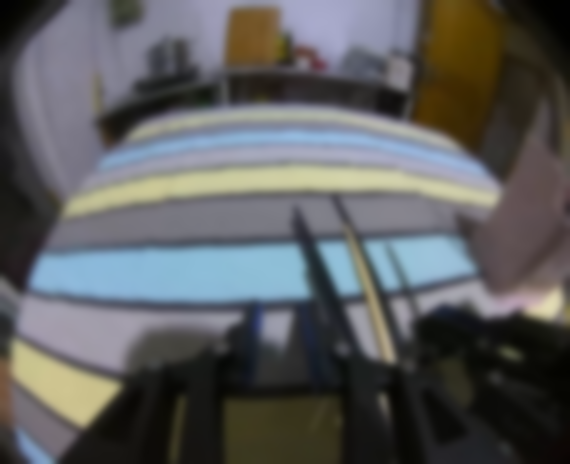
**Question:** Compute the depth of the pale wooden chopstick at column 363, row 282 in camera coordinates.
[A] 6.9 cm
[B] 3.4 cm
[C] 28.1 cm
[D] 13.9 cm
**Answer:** D

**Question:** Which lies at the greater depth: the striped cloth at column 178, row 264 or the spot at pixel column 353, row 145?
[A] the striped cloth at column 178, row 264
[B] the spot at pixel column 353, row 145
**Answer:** B

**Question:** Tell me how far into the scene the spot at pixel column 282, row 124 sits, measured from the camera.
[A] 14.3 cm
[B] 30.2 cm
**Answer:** B

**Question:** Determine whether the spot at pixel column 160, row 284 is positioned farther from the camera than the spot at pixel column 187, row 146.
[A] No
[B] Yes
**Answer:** A

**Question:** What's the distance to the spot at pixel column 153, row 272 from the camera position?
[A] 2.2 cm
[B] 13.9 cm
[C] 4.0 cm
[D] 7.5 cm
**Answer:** B

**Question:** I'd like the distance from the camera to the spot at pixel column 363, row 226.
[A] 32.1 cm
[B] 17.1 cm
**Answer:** B

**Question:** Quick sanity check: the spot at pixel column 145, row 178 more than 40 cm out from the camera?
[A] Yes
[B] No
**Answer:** B

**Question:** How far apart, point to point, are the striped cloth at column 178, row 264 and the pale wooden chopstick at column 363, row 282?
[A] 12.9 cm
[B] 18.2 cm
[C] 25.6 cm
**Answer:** A

